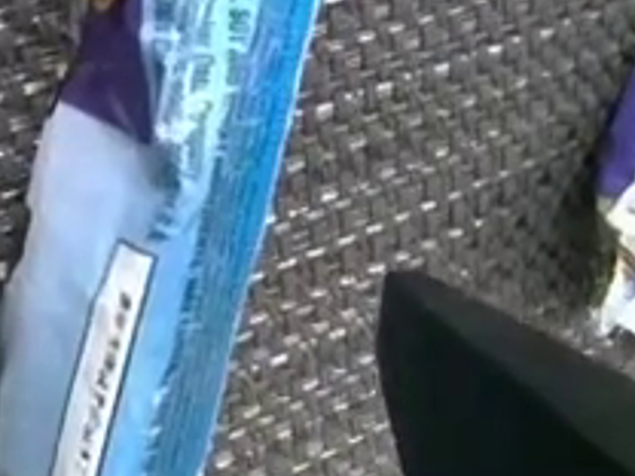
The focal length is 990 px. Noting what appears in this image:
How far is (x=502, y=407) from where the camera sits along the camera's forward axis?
0.278 ft

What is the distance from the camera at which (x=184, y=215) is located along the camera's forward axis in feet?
0.328

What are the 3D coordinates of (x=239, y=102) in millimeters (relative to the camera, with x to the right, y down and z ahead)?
(-8, -14, 100)

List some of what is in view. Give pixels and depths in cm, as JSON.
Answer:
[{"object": "long light-blue wrapped granola bar", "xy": [181, 169], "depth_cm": 9.8}]

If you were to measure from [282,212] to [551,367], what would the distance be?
0.218 ft

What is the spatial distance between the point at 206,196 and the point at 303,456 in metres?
0.080

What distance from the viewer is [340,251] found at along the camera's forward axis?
156 mm

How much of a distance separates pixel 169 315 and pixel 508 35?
0.082 meters

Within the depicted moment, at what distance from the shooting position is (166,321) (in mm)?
103

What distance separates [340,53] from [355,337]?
4.8 centimetres

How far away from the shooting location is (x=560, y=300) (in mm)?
192

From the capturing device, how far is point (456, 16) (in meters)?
0.151

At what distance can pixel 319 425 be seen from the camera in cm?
16.8

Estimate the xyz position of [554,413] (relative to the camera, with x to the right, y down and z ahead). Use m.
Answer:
(0.016, 0.012, 0.078)

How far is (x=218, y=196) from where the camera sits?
0.102 m
